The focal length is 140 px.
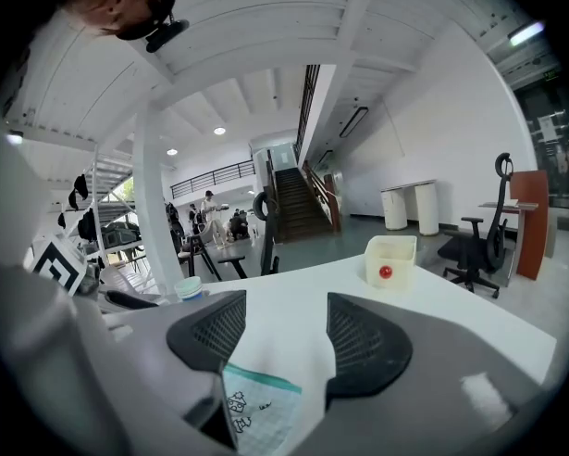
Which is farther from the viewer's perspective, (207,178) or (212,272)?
(207,178)

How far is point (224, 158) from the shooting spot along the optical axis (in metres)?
3.825

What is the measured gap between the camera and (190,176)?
3.899 meters

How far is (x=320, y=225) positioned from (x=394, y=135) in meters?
2.473

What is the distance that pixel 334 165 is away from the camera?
13.786 ft

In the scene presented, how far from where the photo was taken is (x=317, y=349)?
188 millimetres

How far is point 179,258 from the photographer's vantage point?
140.8 centimetres

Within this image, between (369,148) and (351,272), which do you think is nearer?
(351,272)

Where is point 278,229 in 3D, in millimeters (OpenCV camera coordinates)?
(-128, 32, 3202)

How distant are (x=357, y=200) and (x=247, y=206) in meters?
3.311

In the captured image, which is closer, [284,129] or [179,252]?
[179,252]

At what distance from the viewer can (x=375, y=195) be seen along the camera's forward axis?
117.42 inches

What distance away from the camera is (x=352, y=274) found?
15.67 inches

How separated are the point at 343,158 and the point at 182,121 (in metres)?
4.565

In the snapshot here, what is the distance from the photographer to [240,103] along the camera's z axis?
8.640 feet

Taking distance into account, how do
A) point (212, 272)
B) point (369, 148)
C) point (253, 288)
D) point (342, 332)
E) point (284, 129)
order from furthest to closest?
point (284, 129)
point (369, 148)
point (212, 272)
point (253, 288)
point (342, 332)

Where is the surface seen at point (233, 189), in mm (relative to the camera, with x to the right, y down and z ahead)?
(-1536, -1154, 3970)

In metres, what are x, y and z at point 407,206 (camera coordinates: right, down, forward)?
(2.258, -0.391, 2.031)

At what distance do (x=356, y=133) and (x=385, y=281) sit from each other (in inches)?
154.09

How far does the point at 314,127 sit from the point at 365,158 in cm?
149.5

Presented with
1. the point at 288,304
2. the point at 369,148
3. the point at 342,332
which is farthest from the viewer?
the point at 369,148

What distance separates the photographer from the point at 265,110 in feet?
10.176

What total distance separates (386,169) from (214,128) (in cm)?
441.8
